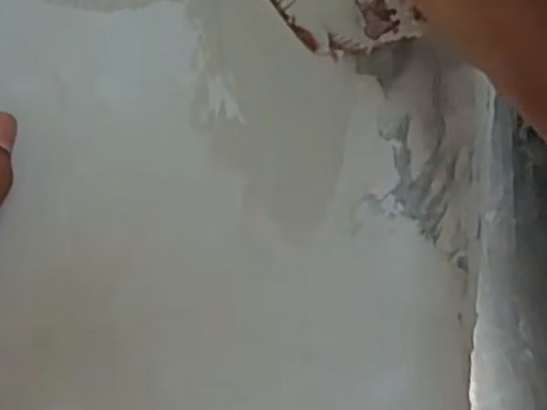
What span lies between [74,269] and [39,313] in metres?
0.023

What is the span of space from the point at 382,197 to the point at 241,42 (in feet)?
0.339

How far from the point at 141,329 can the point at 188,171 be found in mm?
73

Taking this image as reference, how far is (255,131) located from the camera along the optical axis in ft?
1.145

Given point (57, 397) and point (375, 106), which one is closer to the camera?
point (57, 397)

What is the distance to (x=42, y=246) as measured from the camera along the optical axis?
1.060 ft

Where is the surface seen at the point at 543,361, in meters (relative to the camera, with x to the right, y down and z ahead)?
(0.164, 0.095, 0.469)

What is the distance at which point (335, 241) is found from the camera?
372 mm

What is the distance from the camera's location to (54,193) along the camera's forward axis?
32.2 centimetres

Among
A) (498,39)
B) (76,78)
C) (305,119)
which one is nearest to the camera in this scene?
(498,39)

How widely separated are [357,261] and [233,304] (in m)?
0.067

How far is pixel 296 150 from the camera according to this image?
0.357 meters

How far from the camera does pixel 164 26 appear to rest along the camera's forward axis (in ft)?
1.078

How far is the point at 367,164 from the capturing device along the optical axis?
0.373m

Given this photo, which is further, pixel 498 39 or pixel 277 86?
pixel 277 86

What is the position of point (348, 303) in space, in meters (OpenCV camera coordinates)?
(0.037, 0.048, 0.380)

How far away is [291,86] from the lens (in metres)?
0.350

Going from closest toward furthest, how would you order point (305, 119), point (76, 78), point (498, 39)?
point (498, 39), point (76, 78), point (305, 119)

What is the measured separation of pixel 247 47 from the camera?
1.119ft

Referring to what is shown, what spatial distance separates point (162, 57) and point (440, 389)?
22.5 cm

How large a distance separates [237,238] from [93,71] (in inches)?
3.80

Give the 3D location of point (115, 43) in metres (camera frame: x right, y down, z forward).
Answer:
(-0.066, -0.067, 0.323)
